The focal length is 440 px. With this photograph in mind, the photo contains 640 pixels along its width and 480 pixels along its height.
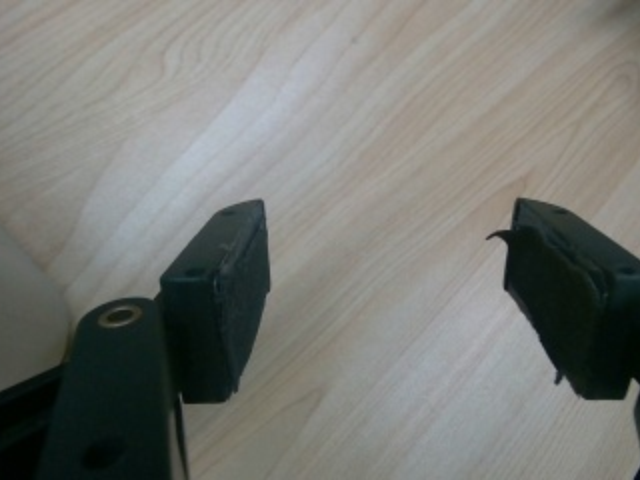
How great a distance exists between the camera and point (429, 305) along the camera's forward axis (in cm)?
18.8

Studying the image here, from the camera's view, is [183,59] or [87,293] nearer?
[87,293]

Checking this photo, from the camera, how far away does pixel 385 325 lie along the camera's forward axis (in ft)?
0.603

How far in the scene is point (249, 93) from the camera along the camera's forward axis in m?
0.209

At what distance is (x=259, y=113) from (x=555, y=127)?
15.7 cm

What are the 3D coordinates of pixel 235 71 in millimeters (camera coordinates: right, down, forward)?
(-40, -81, 212)

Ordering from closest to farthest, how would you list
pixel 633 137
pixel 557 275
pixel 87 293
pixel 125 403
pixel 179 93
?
pixel 125 403 < pixel 557 275 < pixel 87 293 < pixel 179 93 < pixel 633 137

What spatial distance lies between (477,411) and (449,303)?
0.046 metres

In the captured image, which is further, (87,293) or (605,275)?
(87,293)

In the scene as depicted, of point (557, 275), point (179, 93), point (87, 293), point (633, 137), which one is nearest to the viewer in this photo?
point (557, 275)

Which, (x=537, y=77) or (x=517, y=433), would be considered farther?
(x=537, y=77)

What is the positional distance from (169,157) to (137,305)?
130 millimetres

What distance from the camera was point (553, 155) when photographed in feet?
0.719

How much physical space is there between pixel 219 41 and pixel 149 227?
0.323 ft

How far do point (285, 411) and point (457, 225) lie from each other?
0.367 ft

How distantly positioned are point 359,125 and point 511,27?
11.8 cm

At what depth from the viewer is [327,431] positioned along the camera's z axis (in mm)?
169

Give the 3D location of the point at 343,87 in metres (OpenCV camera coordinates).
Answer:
(0.012, -0.076, 0.216)

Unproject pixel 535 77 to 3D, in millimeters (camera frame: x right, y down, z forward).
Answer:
(121, -92, 233)

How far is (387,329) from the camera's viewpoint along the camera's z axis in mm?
183

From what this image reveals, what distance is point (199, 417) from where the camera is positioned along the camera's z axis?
0.545ft

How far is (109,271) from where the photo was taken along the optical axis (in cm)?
17.8

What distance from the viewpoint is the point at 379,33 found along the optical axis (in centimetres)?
22.9
